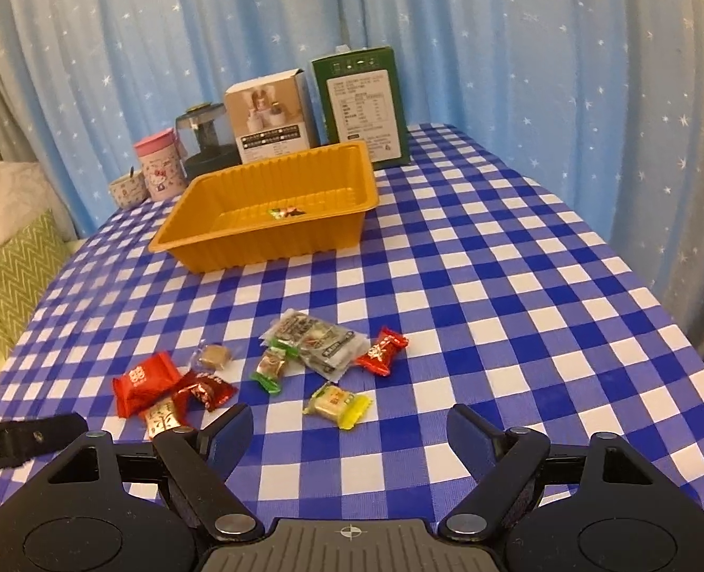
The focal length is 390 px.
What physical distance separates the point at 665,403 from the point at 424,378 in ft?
0.63

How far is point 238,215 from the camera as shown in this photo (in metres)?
0.58

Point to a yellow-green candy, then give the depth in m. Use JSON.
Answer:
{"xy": [338, 405], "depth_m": 0.267}

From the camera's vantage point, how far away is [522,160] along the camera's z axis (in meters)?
0.89

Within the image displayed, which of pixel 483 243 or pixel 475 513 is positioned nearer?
pixel 475 513

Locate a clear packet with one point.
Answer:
[317, 344]

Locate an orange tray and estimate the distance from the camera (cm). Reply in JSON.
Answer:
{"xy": [214, 257], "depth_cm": 44.9}

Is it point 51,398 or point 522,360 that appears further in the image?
point 51,398

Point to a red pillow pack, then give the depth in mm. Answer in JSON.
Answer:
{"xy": [143, 381], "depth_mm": 300}

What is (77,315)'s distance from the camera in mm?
456

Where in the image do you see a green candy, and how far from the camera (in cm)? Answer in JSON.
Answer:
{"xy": [271, 365], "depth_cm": 30.5}

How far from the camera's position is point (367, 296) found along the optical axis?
378 mm

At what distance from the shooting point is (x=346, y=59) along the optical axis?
528 mm

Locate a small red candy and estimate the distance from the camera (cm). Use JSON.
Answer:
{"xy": [382, 353], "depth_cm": 29.4}

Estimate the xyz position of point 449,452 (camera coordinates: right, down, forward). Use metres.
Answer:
(0.063, 0.106, 0.233)

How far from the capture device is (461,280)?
371mm

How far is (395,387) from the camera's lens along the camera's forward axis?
0.28m

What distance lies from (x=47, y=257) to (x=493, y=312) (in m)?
1.38

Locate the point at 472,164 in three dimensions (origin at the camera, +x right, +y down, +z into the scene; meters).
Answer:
(0.191, -0.196, 0.593)

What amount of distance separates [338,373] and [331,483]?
0.09m

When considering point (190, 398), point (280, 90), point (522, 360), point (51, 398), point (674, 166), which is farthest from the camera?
point (674, 166)

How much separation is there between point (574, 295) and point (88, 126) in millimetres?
1453

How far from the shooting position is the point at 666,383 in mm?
226
